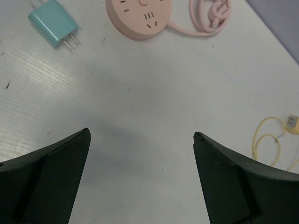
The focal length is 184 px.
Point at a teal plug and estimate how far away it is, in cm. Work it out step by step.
Pixel: (53, 22)
Edges: (43, 37), (69, 15)
Size in the image = sqrt((69 - 43)^2 + (37 - 15)^2) = 34 px
True size ≈ 4.4 cm
Distance = focal length * true size / size in the image = 184 * 4.4 / 34 = 23.8 cm
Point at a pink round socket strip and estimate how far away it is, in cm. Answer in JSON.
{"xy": [140, 16], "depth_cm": 27.6}
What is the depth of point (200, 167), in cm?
12.8
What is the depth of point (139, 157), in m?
0.326
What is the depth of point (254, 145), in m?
0.466
